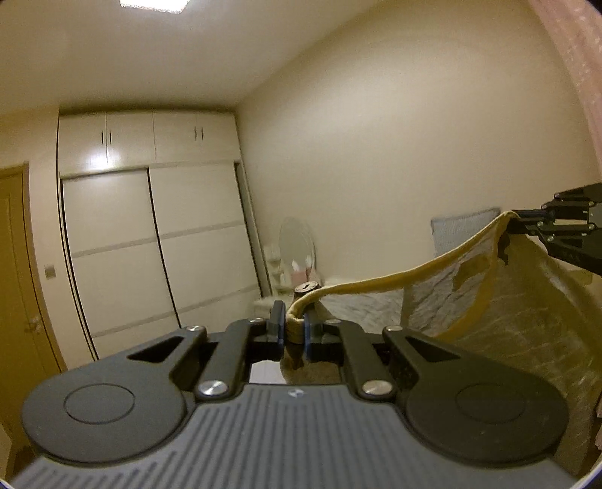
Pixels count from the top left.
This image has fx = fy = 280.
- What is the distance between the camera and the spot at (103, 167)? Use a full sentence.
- Relative to the camera, the spot at (103, 167) sits at a depth of 181cm.
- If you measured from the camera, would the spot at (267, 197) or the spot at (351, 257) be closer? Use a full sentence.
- Of the spot at (267, 197) and the spot at (351, 257), the lower depth value goes to the spot at (351, 257).
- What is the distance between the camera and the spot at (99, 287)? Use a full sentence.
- The distance from the camera to the spot at (99, 287) is 175cm.
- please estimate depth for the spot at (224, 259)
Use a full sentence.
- From the lens, the spot at (224, 259) is about 242cm away.
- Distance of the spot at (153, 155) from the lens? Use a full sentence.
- The spot at (153, 155) sits 210cm from the camera.
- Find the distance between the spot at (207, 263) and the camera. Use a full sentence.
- The spot at (207, 263) is at a depth of 232cm.
